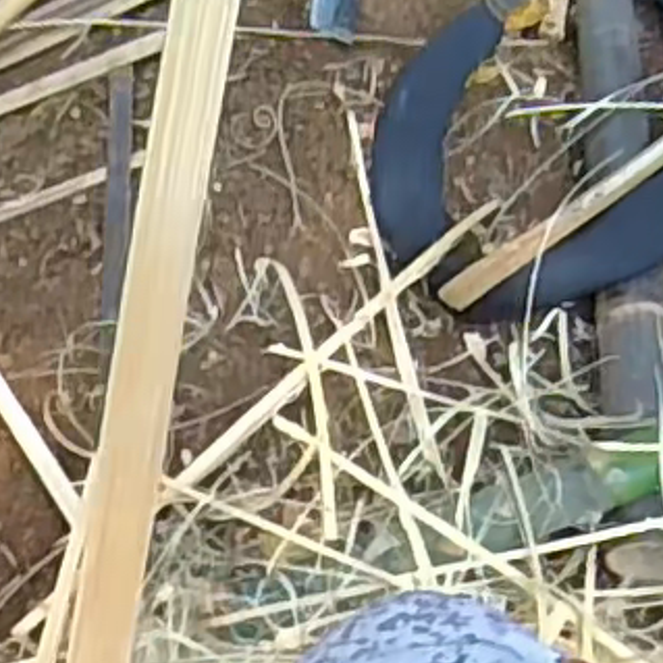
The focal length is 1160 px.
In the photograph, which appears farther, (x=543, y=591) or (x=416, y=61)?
(x=416, y=61)

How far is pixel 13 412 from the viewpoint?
96.3 centimetres

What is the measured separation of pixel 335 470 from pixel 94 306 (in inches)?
11.26

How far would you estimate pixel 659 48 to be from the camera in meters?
1.28

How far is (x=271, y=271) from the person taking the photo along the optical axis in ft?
3.34

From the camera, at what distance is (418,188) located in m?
1.08

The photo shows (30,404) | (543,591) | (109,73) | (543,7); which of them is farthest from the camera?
(543,7)

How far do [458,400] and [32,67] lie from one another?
0.54 metres

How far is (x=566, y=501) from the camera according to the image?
839mm

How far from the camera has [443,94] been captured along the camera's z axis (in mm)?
1170

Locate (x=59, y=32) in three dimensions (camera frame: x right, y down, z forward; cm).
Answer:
(-26.7, -29.4, 115.5)

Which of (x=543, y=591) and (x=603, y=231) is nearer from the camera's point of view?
(x=543, y=591)

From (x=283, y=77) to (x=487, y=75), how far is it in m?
0.22

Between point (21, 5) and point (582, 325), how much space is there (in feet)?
2.05

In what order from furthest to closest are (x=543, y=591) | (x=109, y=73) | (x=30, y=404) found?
(x=109, y=73), (x=30, y=404), (x=543, y=591)

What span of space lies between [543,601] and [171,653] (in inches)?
10.31

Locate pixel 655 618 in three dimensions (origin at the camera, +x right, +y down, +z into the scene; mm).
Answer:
(239, 211, 846)

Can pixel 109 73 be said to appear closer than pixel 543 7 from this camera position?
Yes

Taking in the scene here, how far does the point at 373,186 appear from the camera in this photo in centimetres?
109.6

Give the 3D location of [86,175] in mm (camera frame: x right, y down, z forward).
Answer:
(-223, -142, 1066)

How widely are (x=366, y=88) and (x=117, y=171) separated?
0.930ft

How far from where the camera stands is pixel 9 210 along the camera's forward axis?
1.06 metres

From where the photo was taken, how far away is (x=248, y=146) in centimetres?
111.2
